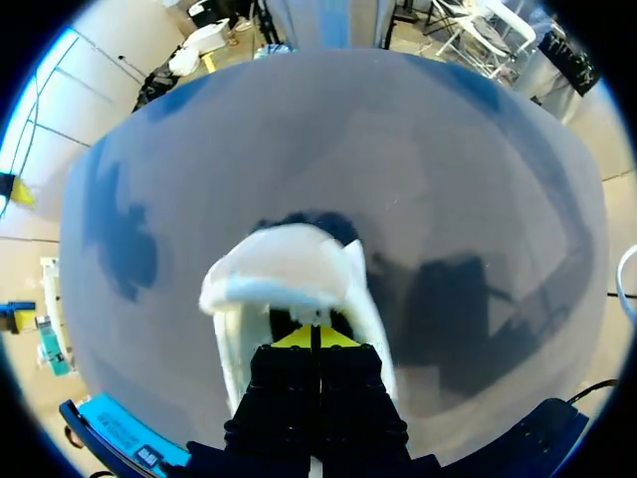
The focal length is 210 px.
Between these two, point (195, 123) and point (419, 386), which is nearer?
point (419, 386)

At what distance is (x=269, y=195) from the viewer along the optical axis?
0.18 meters

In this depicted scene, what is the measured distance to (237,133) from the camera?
7.60 inches

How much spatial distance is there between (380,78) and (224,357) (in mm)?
296

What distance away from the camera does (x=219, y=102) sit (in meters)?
0.20

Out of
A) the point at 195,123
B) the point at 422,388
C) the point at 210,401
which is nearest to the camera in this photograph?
the point at 422,388

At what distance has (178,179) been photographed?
19.9 centimetres

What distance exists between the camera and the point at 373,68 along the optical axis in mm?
181

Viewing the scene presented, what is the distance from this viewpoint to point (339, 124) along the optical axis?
181mm

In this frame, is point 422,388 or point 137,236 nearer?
point 422,388

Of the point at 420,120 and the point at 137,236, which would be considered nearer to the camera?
the point at 420,120

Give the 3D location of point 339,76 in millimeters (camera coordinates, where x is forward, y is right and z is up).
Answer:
(185, 27, 193)

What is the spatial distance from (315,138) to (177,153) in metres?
0.17

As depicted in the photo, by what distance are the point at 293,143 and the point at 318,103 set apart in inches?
2.26

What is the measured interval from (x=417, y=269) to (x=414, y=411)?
0.529 ft

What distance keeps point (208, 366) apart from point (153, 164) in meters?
0.27

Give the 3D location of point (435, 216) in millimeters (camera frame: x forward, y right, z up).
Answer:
(167, 106, 25)

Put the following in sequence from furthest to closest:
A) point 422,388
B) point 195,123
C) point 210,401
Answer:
1. point 195,123
2. point 210,401
3. point 422,388

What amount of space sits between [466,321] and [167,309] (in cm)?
32.1

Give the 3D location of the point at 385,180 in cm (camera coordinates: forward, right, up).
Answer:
(17.3, 6.1, 5.6)

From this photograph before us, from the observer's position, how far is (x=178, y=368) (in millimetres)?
187

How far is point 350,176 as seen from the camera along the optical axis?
177 mm

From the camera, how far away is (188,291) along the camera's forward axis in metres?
0.19
